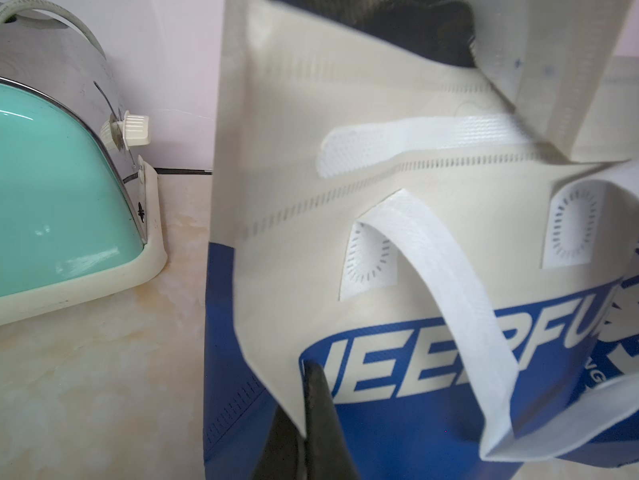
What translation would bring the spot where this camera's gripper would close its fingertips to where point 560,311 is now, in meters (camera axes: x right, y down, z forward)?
(0.108, -0.019, 0.025)

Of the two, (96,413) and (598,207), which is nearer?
(598,207)

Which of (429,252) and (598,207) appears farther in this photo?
(598,207)

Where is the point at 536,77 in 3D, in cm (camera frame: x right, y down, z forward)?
(5.7, -4.0, 7.3)

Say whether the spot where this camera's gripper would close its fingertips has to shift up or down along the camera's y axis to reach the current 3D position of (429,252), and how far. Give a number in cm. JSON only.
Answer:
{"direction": "up", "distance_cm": 4.4}

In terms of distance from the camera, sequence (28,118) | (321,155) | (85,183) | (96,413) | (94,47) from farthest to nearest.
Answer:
1. (94,47)
2. (96,413)
3. (85,183)
4. (28,118)
5. (321,155)

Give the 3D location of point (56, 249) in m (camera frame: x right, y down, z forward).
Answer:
(-0.207, 0.007, 0.195)

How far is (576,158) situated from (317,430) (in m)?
0.10

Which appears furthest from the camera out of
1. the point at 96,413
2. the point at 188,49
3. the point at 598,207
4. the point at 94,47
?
the point at 188,49

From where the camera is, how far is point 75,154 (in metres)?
0.16

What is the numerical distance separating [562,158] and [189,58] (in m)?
0.39

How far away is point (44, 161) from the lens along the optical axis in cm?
15.6

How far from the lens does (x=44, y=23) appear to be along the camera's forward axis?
0.20 metres

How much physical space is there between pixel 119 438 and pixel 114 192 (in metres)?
0.17

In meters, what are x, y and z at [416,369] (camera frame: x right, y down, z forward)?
(0.036, 0.045, 0.106)

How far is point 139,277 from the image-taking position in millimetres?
252

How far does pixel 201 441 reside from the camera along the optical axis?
206 mm

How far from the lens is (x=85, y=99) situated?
0.590 feet

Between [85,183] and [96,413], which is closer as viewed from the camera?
[85,183]

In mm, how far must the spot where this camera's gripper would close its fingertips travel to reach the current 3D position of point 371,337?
29

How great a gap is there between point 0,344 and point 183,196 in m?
0.22

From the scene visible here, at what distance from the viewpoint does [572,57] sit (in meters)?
0.07

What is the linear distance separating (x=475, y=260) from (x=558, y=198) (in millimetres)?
32

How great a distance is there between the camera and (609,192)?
101mm

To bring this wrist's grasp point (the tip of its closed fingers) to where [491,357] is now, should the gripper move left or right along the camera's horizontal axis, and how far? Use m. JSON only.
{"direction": "right", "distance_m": 0.062}

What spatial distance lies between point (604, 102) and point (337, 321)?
9.3 centimetres

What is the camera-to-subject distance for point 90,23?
10.98 inches
